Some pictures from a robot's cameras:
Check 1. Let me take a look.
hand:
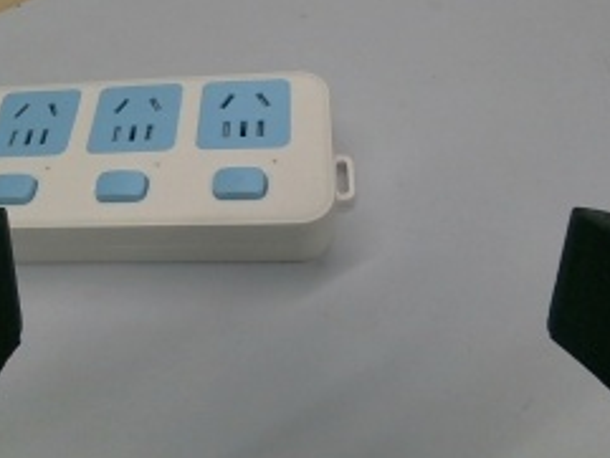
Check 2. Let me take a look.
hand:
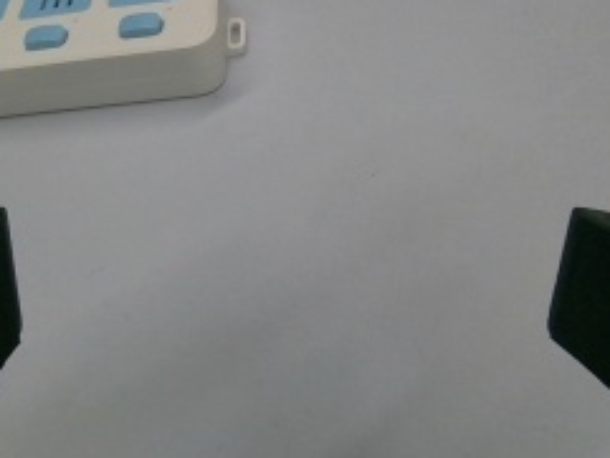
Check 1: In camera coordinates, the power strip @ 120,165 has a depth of one hundred ninety-three millimetres.
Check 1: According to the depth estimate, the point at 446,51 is two hundred fifty-eight millimetres from the camera.
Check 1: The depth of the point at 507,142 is two hundred thirty millimetres.
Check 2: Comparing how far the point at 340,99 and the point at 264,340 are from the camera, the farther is the point at 340,99.
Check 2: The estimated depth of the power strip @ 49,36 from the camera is two hundred eighteen millimetres.
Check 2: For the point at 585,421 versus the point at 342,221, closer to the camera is the point at 585,421.
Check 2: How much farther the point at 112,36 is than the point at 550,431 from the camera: sixty millimetres.
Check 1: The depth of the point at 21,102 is two hundred eleven millimetres.
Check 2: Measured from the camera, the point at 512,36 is two hundred forty-six millimetres away.
